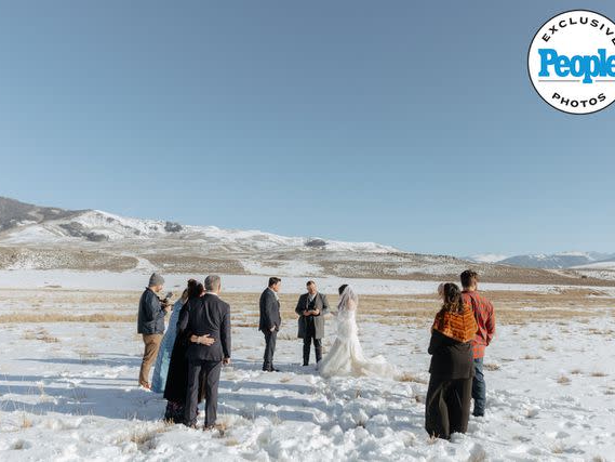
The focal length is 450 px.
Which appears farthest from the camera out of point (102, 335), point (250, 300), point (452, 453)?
point (250, 300)

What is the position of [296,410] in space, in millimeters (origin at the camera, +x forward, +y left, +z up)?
(8511, 210, -3420)

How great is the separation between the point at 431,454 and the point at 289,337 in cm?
1373

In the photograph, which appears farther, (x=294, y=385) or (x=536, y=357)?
(x=536, y=357)

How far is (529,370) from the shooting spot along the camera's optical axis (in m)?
12.7

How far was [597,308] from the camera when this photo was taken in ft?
132

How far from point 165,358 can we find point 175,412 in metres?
1.82

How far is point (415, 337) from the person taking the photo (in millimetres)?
20251

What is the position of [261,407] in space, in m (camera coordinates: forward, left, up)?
(8.63, 0.90, -3.41)

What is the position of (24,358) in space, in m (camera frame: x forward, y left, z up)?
(13.15, 8.48, -3.83)

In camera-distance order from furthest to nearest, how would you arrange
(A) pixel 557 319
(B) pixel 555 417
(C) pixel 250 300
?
(C) pixel 250 300, (A) pixel 557 319, (B) pixel 555 417

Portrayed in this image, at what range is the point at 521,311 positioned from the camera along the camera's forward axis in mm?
36147

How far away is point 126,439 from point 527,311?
36092mm

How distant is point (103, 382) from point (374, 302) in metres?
36.2

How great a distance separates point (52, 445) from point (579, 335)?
2109 centimetres

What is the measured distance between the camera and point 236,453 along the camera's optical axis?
20.7 feet

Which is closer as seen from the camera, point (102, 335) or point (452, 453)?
point (452, 453)

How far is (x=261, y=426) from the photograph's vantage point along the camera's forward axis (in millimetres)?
7471

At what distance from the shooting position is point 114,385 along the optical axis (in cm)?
1014

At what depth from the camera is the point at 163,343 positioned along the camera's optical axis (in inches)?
363

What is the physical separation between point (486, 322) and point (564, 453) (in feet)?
7.33

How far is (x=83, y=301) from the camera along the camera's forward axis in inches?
1531

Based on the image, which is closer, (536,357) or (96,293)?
(536,357)
